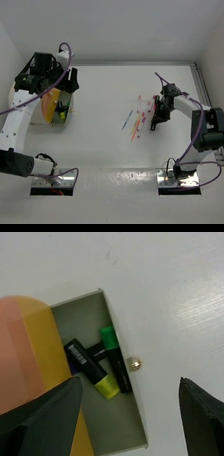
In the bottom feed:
Lining my fingers up with the greenish bin near (124, 424) takes a sideways move of 14 millimetres to the left.
The approach-axis offset between the TCP and the greenish bin near (124, 424) is 82 millimetres.
